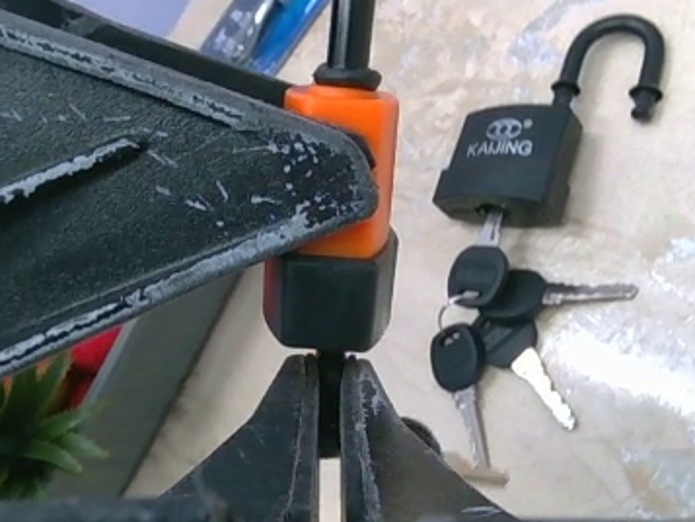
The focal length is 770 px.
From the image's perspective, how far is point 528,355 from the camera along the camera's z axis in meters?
0.311

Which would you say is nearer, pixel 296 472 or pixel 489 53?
pixel 296 472

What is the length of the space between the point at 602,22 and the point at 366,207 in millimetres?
271

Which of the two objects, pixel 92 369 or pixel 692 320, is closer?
pixel 692 320

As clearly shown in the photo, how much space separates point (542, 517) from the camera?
0.281 m

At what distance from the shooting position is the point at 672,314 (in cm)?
28.4

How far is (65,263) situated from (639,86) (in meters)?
0.269

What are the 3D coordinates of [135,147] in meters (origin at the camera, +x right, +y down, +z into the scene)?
(-0.031, -0.017, 0.113)

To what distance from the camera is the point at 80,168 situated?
0.367 feet

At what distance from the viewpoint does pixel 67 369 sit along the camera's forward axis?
0.378 metres

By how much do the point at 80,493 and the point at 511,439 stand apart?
0.234 metres

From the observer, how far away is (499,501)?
0.297m

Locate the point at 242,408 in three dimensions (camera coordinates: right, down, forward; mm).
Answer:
(-56, 78, 404)

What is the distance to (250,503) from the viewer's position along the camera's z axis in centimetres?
7.8

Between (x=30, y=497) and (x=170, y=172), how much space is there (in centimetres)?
30.2

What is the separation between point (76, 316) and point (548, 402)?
0.224 metres

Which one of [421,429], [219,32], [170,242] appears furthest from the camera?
[219,32]

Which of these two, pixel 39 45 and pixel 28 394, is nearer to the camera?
pixel 39 45

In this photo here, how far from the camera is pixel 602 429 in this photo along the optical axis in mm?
283

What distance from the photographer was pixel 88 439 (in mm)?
387

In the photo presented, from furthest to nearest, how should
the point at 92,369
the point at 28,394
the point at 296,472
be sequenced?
the point at 92,369 → the point at 28,394 → the point at 296,472

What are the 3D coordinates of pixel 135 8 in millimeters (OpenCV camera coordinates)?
(-169, -201, 612)

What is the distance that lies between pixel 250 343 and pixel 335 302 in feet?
0.989
